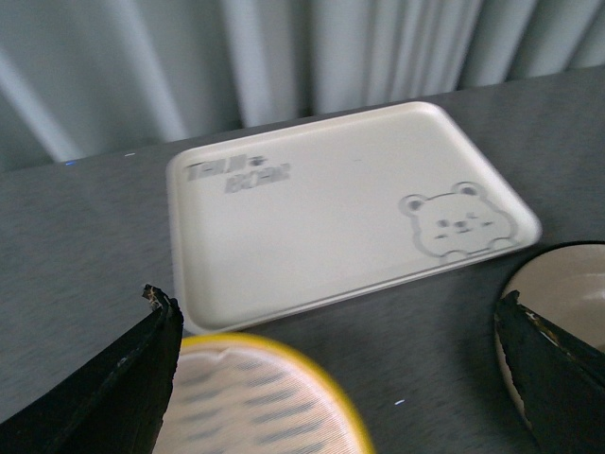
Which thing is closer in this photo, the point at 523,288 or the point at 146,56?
the point at 523,288

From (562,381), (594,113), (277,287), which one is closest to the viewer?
(562,381)

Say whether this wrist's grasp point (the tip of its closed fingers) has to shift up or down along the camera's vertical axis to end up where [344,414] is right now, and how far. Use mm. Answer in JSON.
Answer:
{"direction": "down", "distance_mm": 102}

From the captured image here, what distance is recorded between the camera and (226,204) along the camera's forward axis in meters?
0.477

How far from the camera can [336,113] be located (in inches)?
22.80

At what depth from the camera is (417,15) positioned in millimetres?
478

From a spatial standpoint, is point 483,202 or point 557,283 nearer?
point 557,283

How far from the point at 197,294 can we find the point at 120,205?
7.51 inches

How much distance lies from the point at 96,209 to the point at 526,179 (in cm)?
54.9

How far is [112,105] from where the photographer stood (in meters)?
0.503

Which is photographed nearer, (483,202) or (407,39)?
(483,202)

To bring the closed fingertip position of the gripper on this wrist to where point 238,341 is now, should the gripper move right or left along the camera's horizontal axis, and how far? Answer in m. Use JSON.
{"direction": "left", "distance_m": 0.057}

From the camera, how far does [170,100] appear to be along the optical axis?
494 millimetres

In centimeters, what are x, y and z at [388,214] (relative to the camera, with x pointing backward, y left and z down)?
(-45.1, -10.5, -2.2)

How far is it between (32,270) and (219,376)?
28.4cm

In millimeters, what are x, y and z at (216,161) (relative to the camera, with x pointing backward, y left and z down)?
(-536, 120, -101)

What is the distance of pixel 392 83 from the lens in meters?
0.551

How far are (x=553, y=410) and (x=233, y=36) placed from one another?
0.498 meters

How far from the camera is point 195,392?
0.966 ft

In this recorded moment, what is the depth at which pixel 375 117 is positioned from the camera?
1.902ft

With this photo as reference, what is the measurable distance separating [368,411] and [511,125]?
464 millimetres

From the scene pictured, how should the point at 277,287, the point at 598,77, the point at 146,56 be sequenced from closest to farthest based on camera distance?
1. the point at 277,287
2. the point at 146,56
3. the point at 598,77

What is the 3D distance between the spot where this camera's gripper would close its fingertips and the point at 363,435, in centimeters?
18.3

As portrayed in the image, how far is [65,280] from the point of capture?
414mm

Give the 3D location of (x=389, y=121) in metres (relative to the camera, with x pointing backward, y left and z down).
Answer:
(-0.578, -0.136, -0.170)

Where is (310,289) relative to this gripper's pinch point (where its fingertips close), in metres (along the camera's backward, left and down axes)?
(-0.275, 0.000, 0.036)

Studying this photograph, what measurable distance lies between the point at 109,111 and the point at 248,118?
7.43 inches
